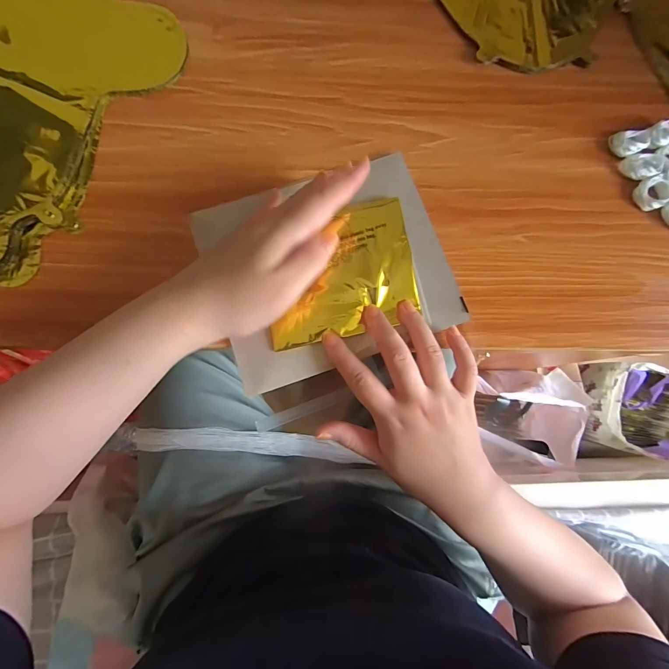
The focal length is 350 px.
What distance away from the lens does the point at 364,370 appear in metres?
0.264

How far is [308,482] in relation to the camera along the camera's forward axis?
1.484 ft

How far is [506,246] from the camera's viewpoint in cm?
30.6

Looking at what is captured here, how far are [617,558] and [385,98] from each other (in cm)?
65.8

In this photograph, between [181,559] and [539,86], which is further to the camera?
[181,559]

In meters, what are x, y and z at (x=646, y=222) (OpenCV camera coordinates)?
(0.290, -0.104, 0.321)

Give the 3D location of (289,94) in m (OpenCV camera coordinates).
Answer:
(-0.042, -0.222, 0.320)

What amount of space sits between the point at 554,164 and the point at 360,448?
312 millimetres

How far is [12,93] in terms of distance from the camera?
0.302 m

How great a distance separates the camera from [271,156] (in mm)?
310

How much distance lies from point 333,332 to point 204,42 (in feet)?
0.981

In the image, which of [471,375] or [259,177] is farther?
[259,177]

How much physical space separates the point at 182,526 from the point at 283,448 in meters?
0.148

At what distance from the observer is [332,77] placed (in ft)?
1.056

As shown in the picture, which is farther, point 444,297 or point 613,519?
point 613,519

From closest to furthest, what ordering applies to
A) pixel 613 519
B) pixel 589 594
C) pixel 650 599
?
pixel 589 594
pixel 650 599
pixel 613 519

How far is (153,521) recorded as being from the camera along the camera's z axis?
427 millimetres

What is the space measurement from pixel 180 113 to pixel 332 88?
0.139m

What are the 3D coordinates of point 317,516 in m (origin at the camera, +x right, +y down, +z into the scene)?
(-0.021, 0.219, 0.417)

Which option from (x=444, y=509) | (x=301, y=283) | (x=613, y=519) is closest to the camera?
(x=301, y=283)

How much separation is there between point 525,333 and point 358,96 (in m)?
0.263

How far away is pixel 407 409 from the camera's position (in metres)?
0.259

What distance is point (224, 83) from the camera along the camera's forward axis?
0.318m
